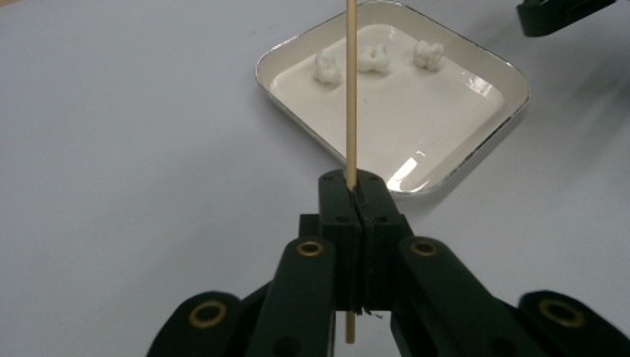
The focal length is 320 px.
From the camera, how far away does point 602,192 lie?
0.196 metres

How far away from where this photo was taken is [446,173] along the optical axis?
0.198 metres

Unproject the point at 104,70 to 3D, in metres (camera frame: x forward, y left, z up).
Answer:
(0.244, 0.161, 0.083)

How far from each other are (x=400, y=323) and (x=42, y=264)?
0.609 ft

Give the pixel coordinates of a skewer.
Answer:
(351, 89)

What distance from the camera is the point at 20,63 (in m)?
0.246

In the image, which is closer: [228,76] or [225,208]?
[225,208]

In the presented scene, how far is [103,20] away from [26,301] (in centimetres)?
23.7

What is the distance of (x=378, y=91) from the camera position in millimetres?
235

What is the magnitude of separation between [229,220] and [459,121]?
0.166 meters

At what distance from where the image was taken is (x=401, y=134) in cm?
21.4

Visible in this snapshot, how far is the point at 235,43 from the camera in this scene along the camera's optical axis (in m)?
0.264

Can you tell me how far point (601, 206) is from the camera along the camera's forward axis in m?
0.191

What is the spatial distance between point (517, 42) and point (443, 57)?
76 mm

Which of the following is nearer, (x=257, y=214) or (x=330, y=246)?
(x=330, y=246)

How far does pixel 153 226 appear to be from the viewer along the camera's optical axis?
0.582 feet

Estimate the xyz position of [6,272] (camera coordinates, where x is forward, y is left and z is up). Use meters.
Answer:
(0.163, 0.156, -0.048)

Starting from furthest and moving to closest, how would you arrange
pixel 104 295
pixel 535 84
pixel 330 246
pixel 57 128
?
pixel 535 84, pixel 57 128, pixel 104 295, pixel 330 246
